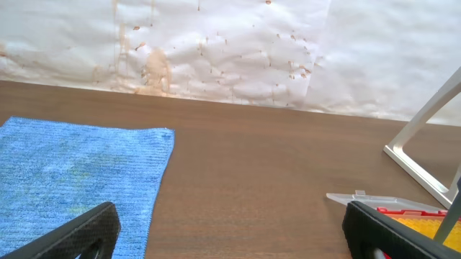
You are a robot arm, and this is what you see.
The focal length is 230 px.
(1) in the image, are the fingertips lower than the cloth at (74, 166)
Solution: Yes.
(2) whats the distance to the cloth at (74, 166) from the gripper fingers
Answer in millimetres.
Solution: The fingertips are 329 millimetres from the cloth at (74, 166).
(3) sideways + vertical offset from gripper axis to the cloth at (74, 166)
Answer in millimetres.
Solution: The alignment correction needed for the cloth at (74, 166) in the tool frame is 235 millimetres to the left and 125 millimetres down.
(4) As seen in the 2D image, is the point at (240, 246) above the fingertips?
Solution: No.
